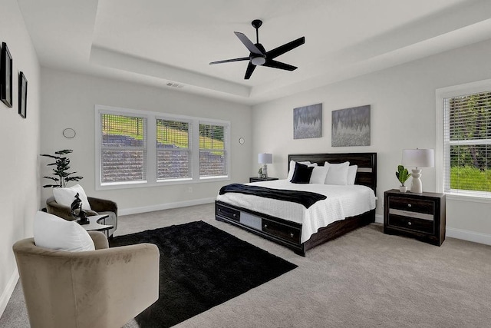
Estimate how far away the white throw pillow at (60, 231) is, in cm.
140.8
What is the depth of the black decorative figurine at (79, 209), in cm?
260.2
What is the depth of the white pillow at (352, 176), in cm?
449.6
